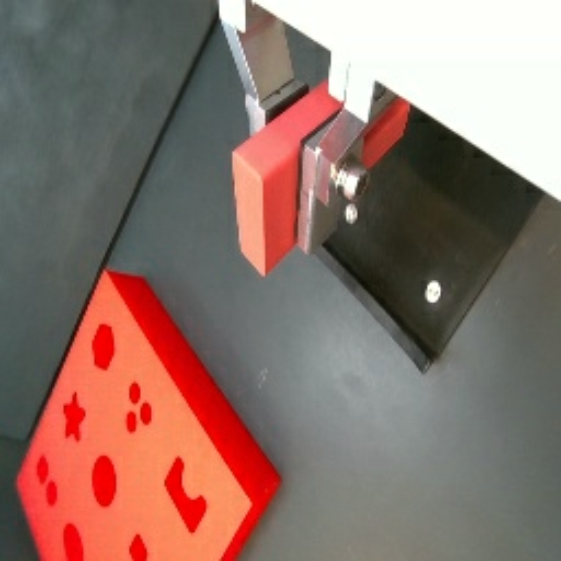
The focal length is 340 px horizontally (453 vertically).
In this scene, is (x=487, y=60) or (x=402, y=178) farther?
(x=402, y=178)

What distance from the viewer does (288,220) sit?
130 millimetres

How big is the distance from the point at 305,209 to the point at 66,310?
41.0cm

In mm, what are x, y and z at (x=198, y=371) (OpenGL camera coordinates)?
(-72, -64, -328)

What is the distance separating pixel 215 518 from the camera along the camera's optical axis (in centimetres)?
26.2

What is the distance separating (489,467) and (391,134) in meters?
0.18

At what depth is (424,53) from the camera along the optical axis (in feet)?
0.23

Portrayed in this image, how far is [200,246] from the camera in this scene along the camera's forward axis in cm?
35.6

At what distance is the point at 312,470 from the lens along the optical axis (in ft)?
0.92

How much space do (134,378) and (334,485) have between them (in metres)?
0.19

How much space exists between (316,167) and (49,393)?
1.623 ft

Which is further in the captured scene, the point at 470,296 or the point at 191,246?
the point at 191,246

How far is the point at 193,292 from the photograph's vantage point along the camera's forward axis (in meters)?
0.35

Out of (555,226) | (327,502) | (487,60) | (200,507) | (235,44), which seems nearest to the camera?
(487,60)

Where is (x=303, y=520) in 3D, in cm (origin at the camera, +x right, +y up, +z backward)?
(2.4, -14.7, -28.1)

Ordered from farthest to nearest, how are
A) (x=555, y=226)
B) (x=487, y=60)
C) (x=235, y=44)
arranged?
(x=555, y=226), (x=235, y=44), (x=487, y=60)

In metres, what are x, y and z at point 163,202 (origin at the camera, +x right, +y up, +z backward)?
(-0.125, 0.068, -0.387)

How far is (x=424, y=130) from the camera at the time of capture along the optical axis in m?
0.23

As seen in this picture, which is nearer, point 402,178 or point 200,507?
point 402,178

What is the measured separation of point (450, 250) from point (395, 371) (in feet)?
0.25

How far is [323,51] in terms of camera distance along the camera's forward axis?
12.07 inches

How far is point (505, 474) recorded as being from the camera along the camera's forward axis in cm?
21.9

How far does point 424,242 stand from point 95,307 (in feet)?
1.03
